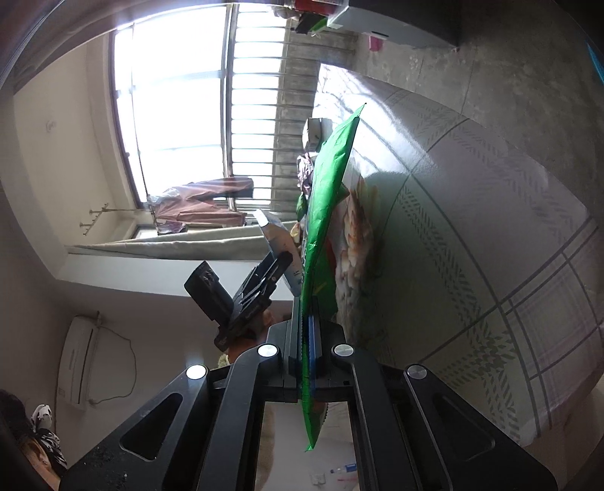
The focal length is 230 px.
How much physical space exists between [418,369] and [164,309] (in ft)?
4.583

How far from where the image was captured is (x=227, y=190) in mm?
1966

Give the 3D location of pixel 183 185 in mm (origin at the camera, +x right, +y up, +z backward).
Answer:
(-1214, 602, -1918)

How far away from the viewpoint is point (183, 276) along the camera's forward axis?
4.062ft

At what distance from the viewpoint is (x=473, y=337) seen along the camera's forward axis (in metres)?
0.075

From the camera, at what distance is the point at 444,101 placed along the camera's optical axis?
1.910 feet

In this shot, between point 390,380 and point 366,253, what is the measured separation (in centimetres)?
13.4

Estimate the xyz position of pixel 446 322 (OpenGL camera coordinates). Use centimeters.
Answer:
(6.6, -3.6, -9.4)

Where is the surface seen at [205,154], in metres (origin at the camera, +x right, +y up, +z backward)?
(-1.077, 0.961, -2.069)

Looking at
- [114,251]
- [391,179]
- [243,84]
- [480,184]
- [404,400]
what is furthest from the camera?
[243,84]

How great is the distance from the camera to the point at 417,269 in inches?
4.86

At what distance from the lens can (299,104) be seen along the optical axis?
174.2cm

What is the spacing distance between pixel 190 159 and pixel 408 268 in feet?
8.305

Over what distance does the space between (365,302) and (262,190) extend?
2312 millimetres

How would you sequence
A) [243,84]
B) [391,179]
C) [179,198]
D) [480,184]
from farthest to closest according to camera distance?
[179,198] > [243,84] > [391,179] > [480,184]

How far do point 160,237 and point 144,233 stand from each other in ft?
3.727

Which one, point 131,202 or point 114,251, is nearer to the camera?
point 114,251

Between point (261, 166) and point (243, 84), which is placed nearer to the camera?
point (243, 84)

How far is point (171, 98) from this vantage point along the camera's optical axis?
5.146ft

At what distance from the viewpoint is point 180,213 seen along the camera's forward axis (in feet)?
5.667

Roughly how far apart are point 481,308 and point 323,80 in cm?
50.4

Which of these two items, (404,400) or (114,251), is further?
(114,251)

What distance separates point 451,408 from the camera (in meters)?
0.047
